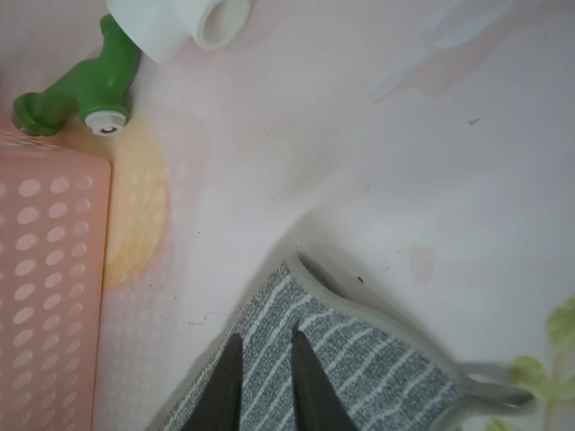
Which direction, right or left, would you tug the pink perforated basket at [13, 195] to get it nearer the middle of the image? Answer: right
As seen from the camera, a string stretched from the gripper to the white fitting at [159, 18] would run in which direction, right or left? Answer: left
